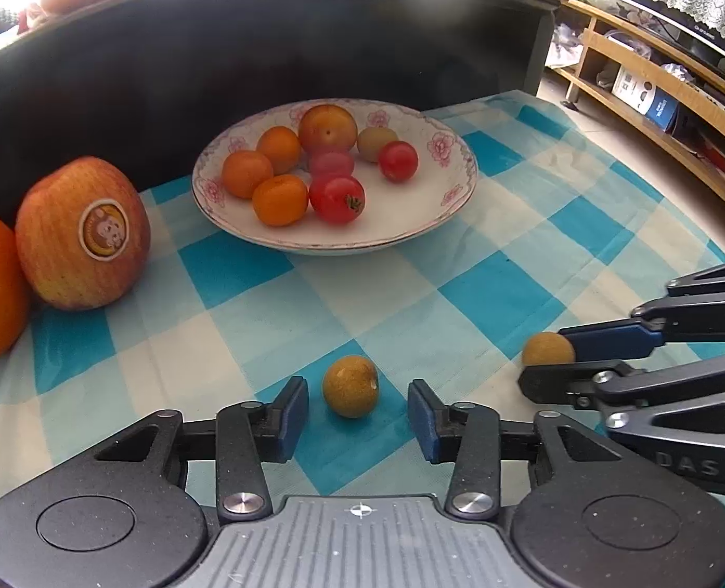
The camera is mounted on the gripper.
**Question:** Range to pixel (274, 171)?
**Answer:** 9.9 inches

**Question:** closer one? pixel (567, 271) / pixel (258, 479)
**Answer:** Pixel (258, 479)

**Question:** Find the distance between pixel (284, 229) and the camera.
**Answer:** 8.8 inches

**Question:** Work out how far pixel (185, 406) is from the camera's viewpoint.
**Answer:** 6.2 inches

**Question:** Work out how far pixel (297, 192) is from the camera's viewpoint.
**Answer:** 8.5 inches

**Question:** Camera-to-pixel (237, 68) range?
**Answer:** 9.4 inches

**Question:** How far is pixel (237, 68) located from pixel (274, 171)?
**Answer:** 3.4 inches

